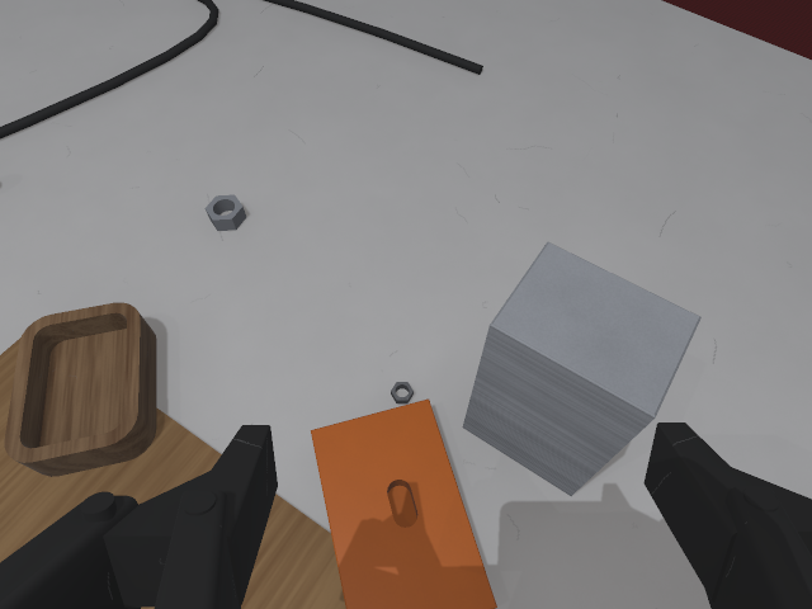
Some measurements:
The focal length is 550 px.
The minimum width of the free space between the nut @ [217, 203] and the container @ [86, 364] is 7.1 centimeters.
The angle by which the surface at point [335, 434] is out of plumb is 90°.
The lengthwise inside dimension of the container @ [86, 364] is 6.2 centimeters.
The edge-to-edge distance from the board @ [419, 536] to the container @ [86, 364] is 7.5 centimeters.
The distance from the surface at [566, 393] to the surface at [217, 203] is 23.8 centimeters.
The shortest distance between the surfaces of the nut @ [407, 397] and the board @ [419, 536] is 0.6 centimeters.
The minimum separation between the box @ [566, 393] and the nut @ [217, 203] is 17.5 centimeters.
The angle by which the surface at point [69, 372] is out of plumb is 90°.
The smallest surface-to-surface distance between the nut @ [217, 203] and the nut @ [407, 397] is 14.0 centimeters.
